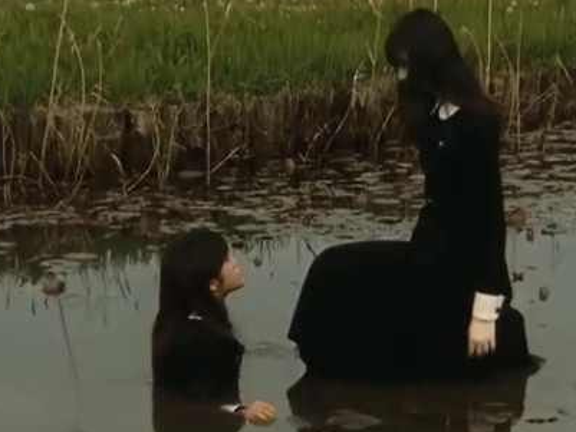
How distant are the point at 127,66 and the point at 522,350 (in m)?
5.32

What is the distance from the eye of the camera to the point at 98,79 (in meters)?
10.3

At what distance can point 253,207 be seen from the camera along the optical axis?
9282 millimetres

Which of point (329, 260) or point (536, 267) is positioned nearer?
point (329, 260)

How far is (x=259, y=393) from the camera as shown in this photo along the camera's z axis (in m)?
5.88

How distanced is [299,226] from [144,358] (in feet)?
8.58

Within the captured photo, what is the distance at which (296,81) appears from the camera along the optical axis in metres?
10.8

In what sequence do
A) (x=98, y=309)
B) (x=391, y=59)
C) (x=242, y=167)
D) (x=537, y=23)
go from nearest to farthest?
(x=391, y=59)
(x=98, y=309)
(x=242, y=167)
(x=537, y=23)

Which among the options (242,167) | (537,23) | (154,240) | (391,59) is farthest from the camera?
(537,23)

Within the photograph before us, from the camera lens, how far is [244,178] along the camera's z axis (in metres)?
10.1

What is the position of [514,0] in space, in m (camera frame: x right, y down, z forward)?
(2.20, -2.09, 15.35)

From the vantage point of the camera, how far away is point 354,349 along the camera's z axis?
598cm

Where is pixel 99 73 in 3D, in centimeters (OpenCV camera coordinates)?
(-121, -91, 1017)

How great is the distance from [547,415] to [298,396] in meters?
0.92

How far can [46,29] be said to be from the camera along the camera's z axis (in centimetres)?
1184

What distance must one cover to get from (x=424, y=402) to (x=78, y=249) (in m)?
3.04

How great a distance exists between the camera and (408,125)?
5.70 meters

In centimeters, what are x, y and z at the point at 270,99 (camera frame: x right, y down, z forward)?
(-11, -77, 1050)

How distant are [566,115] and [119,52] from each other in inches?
147

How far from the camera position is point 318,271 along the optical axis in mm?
6049

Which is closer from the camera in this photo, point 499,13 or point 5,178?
point 5,178

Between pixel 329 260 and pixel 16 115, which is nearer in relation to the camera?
pixel 329 260

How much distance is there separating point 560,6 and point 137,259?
826 cm
